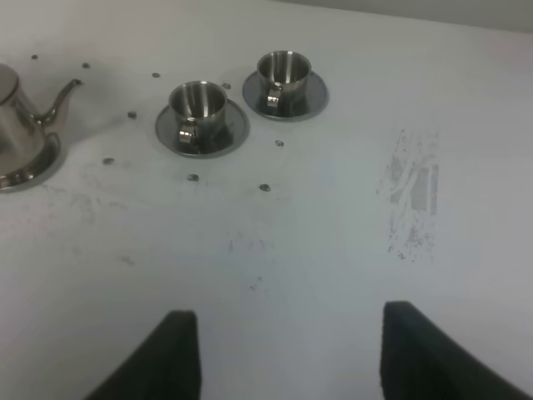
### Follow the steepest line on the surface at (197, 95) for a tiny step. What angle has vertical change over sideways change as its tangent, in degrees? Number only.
46

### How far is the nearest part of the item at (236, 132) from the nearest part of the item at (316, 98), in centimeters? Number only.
1.3

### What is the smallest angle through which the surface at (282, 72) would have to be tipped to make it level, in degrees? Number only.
46

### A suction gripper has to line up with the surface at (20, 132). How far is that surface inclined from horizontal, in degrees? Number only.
77

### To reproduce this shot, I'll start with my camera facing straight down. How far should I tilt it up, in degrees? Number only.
41

